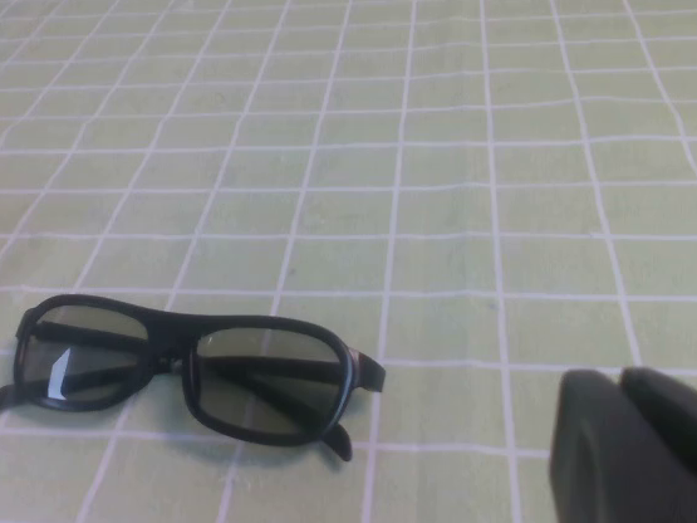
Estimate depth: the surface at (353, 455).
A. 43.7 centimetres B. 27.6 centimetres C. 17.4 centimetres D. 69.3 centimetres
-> B.
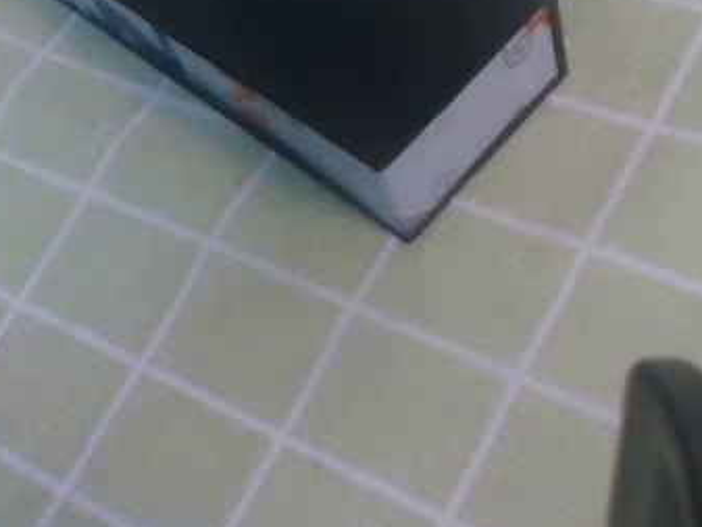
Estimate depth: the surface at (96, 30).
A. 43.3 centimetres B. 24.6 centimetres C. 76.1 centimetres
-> A.
